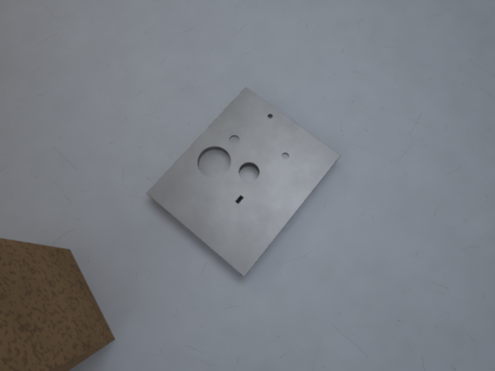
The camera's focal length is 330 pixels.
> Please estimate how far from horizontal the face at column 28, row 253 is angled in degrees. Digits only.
90
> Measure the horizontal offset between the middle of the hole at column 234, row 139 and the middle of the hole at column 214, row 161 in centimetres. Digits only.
4
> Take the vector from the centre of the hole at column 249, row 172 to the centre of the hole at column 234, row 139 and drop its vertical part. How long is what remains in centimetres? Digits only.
4
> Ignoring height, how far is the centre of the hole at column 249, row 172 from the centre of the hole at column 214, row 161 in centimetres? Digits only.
4
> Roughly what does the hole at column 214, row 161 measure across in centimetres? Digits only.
4
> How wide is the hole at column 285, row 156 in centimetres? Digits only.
1
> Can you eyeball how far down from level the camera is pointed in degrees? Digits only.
74
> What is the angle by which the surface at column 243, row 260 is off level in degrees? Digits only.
0
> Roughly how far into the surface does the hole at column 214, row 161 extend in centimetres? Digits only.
1
